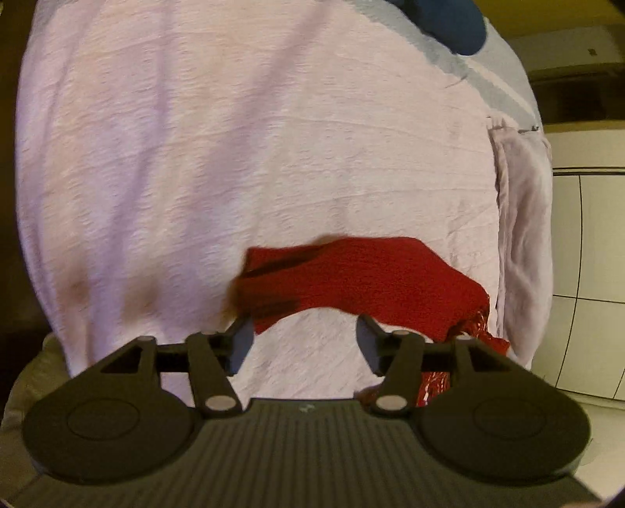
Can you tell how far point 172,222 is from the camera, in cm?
15.6 cm.
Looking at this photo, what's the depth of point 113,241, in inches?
5.5 in.
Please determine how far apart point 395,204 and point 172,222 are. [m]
0.224 m.
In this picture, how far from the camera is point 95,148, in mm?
123 mm.
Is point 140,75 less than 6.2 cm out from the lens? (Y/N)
N.
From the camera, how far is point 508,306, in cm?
61.9 cm.
